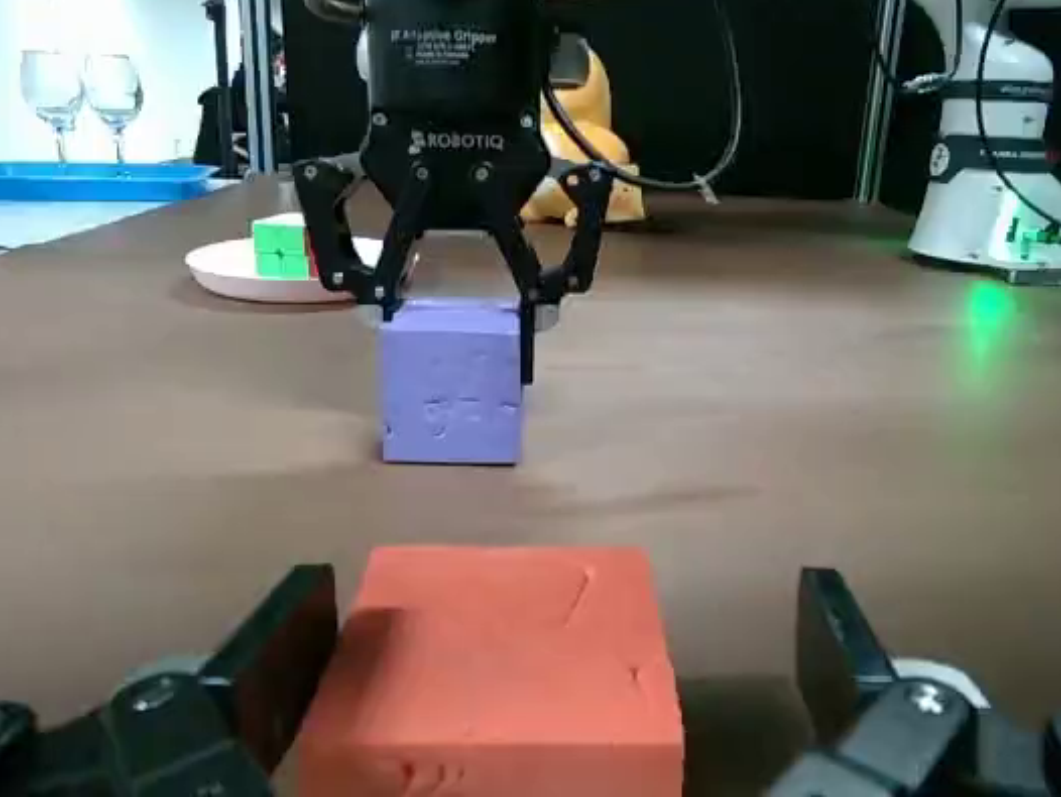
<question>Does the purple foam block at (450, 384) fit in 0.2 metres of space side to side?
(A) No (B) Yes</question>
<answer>B</answer>
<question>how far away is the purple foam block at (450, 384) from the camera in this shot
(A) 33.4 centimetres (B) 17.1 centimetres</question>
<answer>A</answer>
